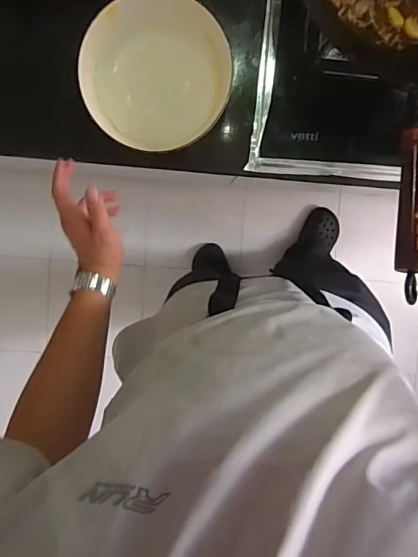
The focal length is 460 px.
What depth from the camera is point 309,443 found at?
297 millimetres

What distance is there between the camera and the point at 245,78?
2.166 ft

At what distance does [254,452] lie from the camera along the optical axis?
292mm

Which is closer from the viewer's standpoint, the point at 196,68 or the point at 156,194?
the point at 196,68

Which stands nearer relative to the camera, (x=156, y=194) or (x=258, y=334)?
(x=258, y=334)

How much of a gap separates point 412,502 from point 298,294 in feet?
1.12

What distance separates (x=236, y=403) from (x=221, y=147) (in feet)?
1.50

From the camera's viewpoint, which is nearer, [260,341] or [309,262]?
[260,341]

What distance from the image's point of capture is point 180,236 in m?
1.45

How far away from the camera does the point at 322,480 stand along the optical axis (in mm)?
278

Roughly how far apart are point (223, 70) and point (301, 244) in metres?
0.88

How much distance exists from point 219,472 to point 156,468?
40 millimetres

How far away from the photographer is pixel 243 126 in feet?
2.21

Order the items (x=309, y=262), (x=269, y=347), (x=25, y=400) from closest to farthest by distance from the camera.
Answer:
1. (x=269, y=347)
2. (x=25, y=400)
3. (x=309, y=262)

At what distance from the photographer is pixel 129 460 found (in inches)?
11.87

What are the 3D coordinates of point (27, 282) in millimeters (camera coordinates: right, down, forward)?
(-907, 18, 2294)

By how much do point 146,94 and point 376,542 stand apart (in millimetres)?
579

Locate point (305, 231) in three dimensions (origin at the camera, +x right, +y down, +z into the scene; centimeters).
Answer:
(30.6, -15.2, 143.4)

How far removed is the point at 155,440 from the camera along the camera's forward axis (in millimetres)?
314

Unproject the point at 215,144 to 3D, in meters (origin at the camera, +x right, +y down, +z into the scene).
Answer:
(0.011, -0.206, 0.685)

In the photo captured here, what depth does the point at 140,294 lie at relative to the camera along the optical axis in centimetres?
145.9

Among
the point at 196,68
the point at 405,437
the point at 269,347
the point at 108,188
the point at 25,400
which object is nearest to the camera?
the point at 405,437

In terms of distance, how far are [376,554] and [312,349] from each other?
18.2cm
